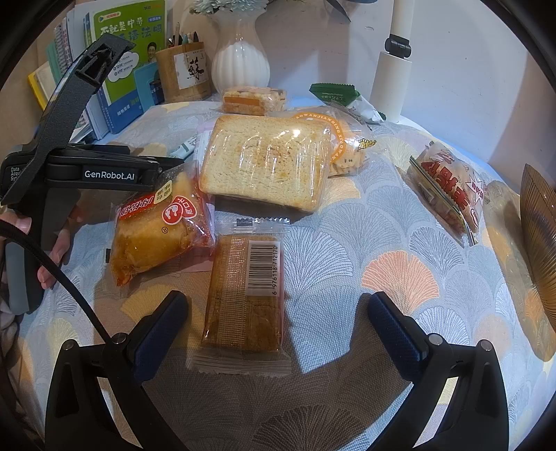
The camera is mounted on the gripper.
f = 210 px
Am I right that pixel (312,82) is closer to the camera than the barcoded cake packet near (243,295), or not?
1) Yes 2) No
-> 2
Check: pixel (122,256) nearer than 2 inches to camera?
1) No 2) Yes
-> 1
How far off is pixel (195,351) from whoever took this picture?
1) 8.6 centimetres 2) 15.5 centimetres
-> 1
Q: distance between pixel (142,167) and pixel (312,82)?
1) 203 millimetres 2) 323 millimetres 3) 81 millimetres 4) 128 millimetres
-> 2
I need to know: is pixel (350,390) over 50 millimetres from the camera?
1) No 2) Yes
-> 2
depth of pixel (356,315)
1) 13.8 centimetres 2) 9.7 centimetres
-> 2
